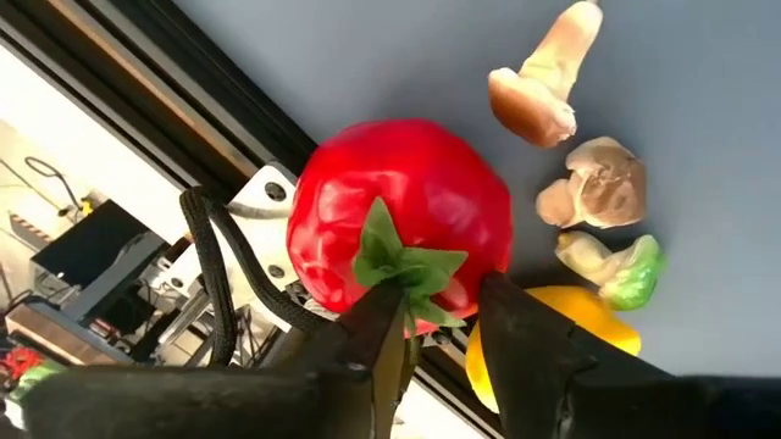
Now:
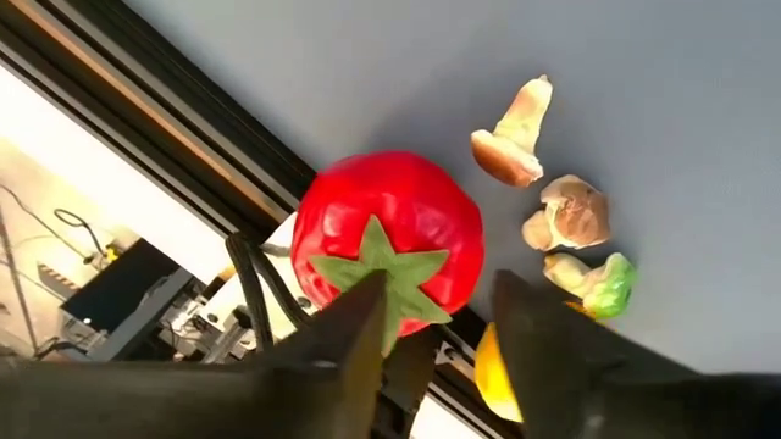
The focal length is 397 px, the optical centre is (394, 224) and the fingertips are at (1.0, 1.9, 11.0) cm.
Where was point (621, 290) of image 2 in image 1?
[648, 280]
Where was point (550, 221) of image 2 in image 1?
[576, 192]
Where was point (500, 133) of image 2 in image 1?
[529, 73]
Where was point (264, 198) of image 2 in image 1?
[232, 150]
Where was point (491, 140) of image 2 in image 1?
[515, 82]
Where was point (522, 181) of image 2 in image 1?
[551, 138]
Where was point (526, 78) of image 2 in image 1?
[567, 2]
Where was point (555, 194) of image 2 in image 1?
[588, 159]
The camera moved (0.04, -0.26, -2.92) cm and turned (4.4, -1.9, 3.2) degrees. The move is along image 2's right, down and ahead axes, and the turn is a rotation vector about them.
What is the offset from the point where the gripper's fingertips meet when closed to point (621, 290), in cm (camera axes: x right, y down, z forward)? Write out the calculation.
Same point in image 1: (648, 280)
Lens distortion: small
Corrected for the turn = (648, 280) rotated by (-4.4, 1.9, -3.2) degrees = (674, 298)
Parallax in x = 674 - 621 = 53 px
Pixels from centre = 674 - 394 = 280 px
Depth = (focal length · move right - pixels from centre · move ahead) / parallax = (397 · 0.04 - 280 · (-2.92)) / 53 = (15.88 - (-817.6)) / 53 = 833.48 / 53 = 15.7 cm
Right of the camera ≈ 9.1 cm
Down from the camera ≈ 2.7 cm
From the fingertips = (right, down, depth) - fingertips = (9.1, 2.7, 15.7) - (1.0, 1.9, 11.0) = (8.1, 0.8, 4.7) cm
Between the fingers? no
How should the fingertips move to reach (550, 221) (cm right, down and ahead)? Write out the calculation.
Same point in image 1: (576, 192)
Lens distortion: small
Corrected for the turn = (576, 192) rotated by (-4.4, 1.9, -3.2) degrees = (590, 212)
Parallax in x = 590 - 550 = 40 px
Pixels from centre = 590 - 394 = 196 px
Depth = (focal length · move right - pixels from centre · move ahead) / parallax = (397 · 0.04 - 196 · (-2.92)) / 40 = (15.88 - (-572.32)) / 40 = 588.2 / 40 = 14.7 cm
Right of the camera = (x - centre x) · depth / focal length = (550 - 394) · 14.7 / 397 = 5.8 cm
Down from the camera = (y - centre y) · depth / focal length = (221 - 224) · 14.7 / 397 = -0.1 cm
From the fingertips = (right, down, depth) - fingertips = (5.8, -0.1, 14.7) - (1.0, 1.9, 11.0) = (4.8, -2.0, 3.7) cm
Between the fingers? no
